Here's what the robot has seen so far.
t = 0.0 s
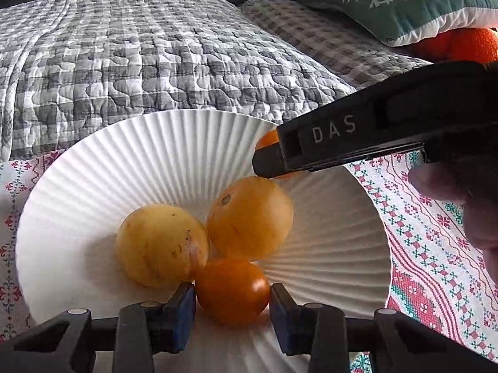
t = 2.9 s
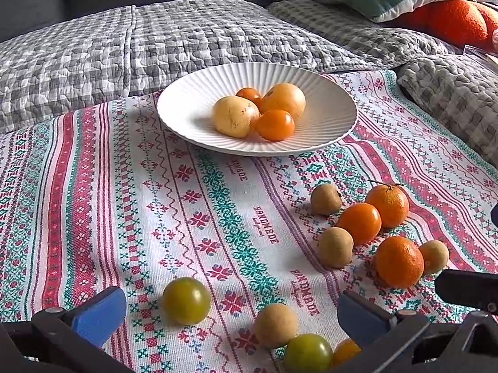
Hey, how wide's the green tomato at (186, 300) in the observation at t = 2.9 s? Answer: ~2.9 cm
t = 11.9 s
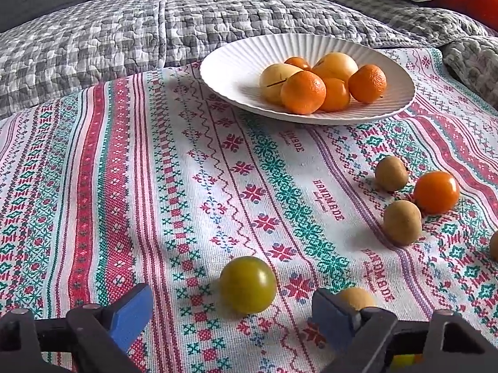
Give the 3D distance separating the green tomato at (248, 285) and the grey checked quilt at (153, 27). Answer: ~36.2 cm
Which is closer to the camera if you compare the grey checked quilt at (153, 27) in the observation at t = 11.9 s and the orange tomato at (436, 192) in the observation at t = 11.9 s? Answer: The orange tomato
